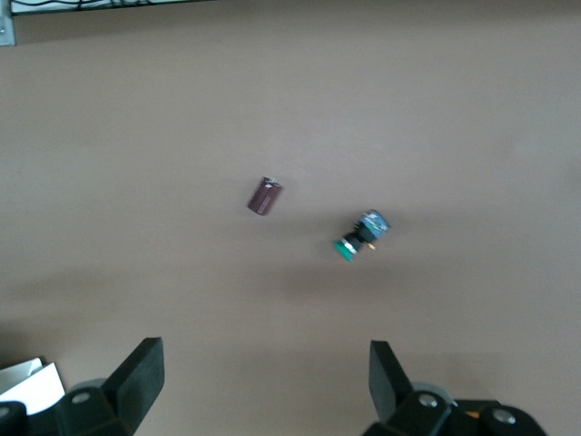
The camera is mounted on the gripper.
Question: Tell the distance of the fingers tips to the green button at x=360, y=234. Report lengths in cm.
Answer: 35.3

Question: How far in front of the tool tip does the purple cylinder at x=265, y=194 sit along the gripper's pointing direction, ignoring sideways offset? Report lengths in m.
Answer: 0.351

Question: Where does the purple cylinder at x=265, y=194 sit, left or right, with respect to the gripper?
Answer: left

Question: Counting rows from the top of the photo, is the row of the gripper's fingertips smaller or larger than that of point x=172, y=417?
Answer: smaller

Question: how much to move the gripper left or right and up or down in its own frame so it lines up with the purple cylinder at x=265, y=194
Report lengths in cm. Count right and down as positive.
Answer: -2.5, -5.5

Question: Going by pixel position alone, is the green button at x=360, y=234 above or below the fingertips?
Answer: above

